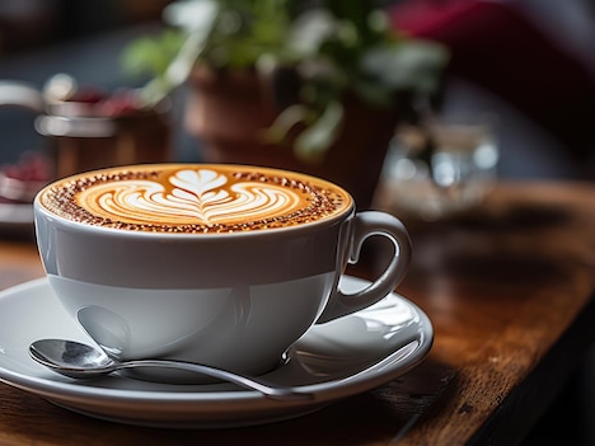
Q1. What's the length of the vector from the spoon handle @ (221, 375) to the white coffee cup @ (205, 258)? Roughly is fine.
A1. about 39 millimetres

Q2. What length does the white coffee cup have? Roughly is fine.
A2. about 125 millimetres

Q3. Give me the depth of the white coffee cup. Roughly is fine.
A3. about 517 millimetres

